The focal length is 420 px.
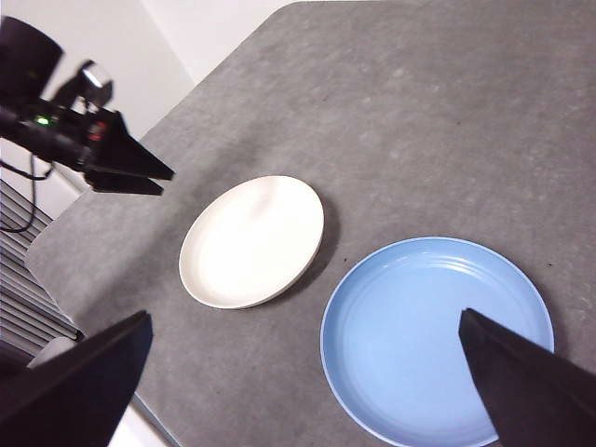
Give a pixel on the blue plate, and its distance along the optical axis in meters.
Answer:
(433,336), 0.387 meters

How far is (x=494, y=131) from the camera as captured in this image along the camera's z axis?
51.2 cm

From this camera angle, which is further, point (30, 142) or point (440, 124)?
point (440, 124)

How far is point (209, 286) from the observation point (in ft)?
1.697

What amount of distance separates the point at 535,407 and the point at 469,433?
0.282 metres

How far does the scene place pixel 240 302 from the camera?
48.2cm

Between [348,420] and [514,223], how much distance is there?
0.833 feet

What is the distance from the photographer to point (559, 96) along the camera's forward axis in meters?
0.509

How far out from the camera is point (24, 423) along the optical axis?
7.5cm

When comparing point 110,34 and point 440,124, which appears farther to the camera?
point 110,34

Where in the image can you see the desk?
(447, 122)

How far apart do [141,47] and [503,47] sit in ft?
3.812

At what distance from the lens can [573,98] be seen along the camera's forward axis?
0.499 metres

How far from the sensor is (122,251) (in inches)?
25.00

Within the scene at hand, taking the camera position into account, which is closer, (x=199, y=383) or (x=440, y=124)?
(x=199, y=383)

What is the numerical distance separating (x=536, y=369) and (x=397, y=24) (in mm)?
758

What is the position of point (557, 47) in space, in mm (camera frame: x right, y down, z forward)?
(334, -232, 559)

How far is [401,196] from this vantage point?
0.505m

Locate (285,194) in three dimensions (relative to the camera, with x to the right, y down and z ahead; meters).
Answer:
(-0.027, -0.038, 0.561)
